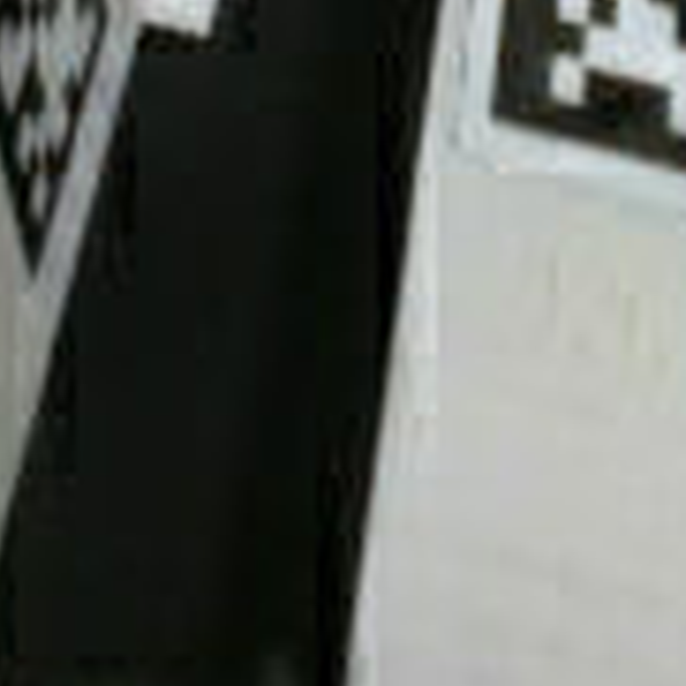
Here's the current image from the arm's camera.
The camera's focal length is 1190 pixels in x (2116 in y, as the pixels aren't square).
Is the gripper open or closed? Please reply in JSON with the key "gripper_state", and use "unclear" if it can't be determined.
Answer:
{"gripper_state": "unclear"}
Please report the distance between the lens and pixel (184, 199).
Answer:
approx. 132mm
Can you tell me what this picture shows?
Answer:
It is a close-up of a pale, flat surface beside a wide dark band, with parts of black-and-white patterned markers near the top corners.
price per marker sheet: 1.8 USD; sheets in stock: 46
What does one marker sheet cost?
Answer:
One marker sheet costs 1.8 USD.
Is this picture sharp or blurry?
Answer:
It is quite blurry, with soft edges and little fine detail.
